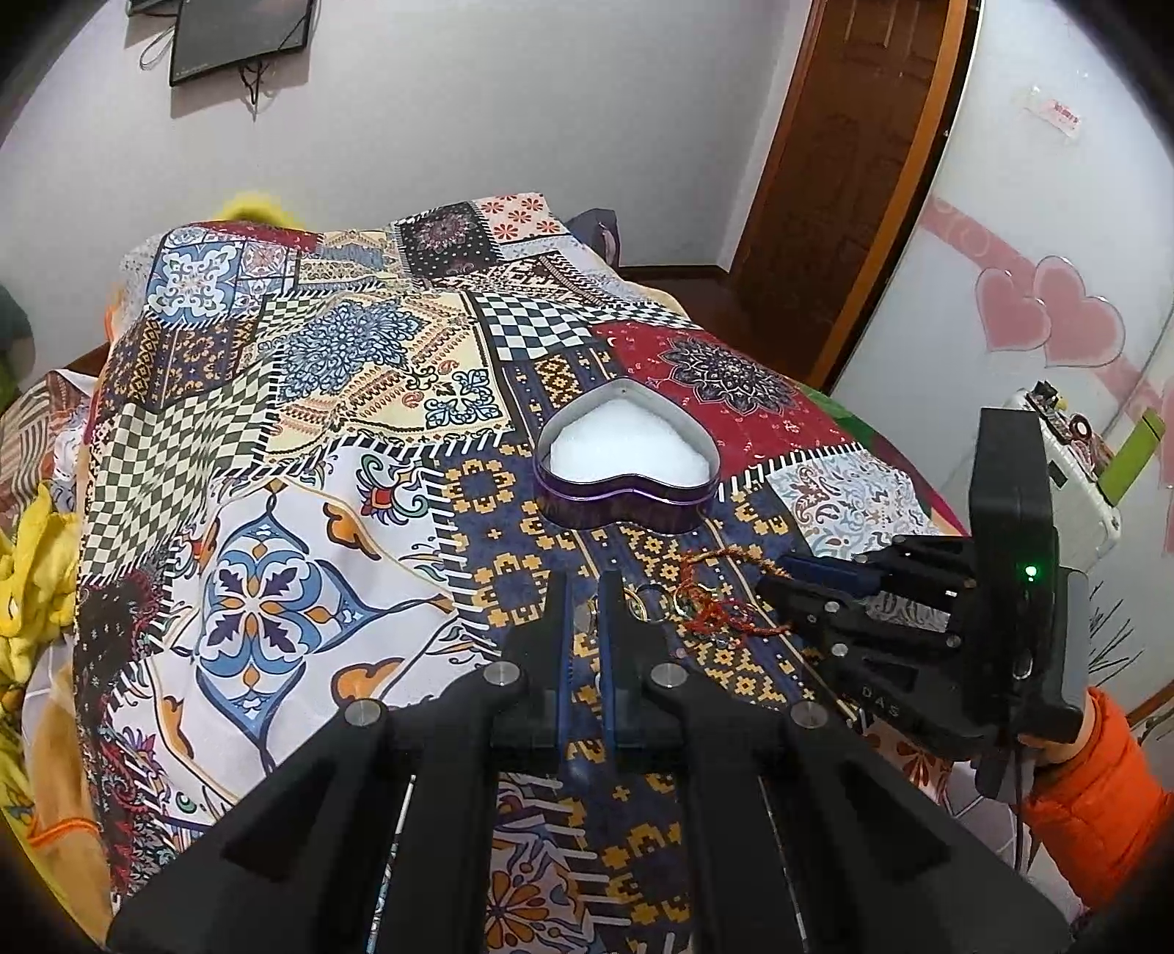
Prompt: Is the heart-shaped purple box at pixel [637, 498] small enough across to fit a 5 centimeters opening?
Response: no

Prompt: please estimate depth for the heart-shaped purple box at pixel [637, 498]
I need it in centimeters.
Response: 22.9

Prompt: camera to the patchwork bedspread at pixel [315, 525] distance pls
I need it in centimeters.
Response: 18.9

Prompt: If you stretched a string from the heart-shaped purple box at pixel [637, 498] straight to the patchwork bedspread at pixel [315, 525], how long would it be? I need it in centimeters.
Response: 16.3

